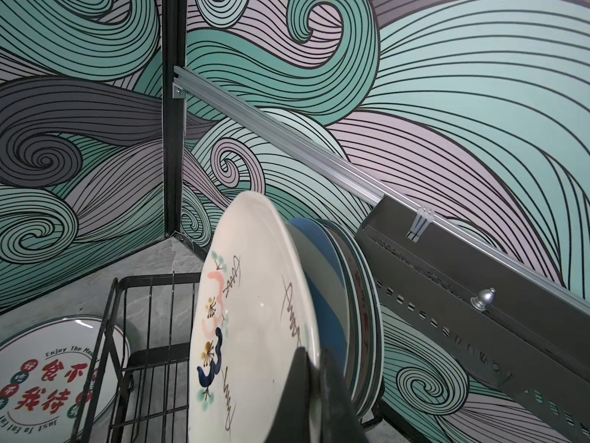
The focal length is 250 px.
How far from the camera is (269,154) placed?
49.4cm

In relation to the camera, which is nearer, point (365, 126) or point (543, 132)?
point (543, 132)

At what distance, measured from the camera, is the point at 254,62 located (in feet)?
1.437

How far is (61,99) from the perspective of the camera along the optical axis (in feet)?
1.413

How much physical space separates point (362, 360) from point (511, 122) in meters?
0.305

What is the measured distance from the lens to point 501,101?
27.3 cm

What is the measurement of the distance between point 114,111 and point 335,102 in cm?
41.9

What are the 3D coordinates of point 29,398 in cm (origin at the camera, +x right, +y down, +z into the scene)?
(-38.5, 24.1, 40.0)

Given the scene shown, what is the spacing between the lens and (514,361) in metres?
0.214

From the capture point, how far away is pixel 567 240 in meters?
0.279

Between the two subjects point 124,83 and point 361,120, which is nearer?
point 361,120

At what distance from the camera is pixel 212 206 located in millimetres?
647

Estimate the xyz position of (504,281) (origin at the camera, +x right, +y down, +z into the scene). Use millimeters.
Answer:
(270, 72, 300)

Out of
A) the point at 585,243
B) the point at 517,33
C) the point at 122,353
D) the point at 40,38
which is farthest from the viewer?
the point at 122,353

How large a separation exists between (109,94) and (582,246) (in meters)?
0.753

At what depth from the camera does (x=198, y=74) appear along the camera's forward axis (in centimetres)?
50.3

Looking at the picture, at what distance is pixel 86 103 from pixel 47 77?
0.180 feet
